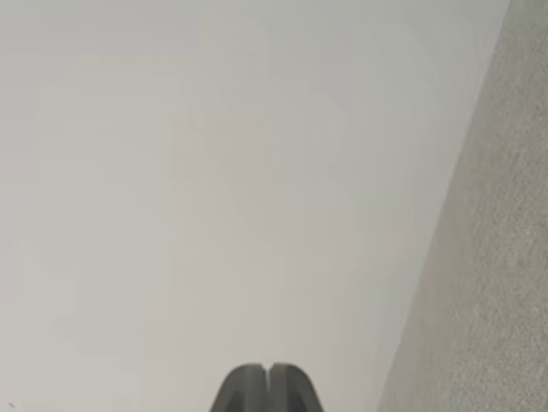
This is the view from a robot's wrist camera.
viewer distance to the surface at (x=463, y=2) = 54.1 cm
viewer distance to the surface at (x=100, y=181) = 55.2 cm
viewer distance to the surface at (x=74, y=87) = 52.2 cm
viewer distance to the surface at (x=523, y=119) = 30.3 cm
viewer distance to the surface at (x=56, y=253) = 57.1 cm
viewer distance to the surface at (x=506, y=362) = 28.4 cm
